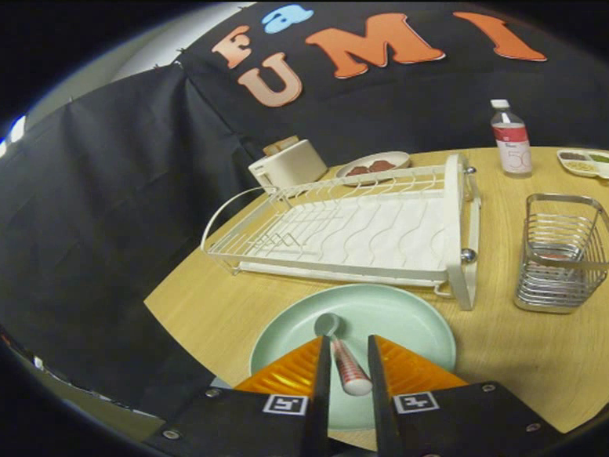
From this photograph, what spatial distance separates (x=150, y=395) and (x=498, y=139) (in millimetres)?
1553

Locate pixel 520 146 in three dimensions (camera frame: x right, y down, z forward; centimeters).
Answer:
(33.8, -16.7, 28.8)

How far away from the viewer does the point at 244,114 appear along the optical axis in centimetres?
90.3

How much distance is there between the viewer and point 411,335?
0.658 feet

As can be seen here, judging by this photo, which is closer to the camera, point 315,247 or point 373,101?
point 315,247

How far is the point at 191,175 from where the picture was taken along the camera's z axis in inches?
40.68

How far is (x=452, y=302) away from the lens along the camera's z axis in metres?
0.221

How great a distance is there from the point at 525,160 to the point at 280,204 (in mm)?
557

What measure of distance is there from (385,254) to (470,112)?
0.492 meters

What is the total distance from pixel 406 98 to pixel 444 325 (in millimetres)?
626

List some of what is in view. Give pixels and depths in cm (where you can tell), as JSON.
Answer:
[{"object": "spoon", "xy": [342, 352]}, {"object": "square coded tag", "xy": [285, 404], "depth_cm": 6.4}]

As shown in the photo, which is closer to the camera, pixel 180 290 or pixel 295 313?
pixel 295 313

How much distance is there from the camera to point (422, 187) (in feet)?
1.447

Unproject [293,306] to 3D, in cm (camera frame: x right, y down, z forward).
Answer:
(-1.4, 9.8, 27.4)

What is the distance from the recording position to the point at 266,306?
0.356m

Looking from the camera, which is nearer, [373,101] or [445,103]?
[445,103]

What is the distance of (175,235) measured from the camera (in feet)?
3.289

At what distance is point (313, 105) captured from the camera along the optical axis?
721 mm
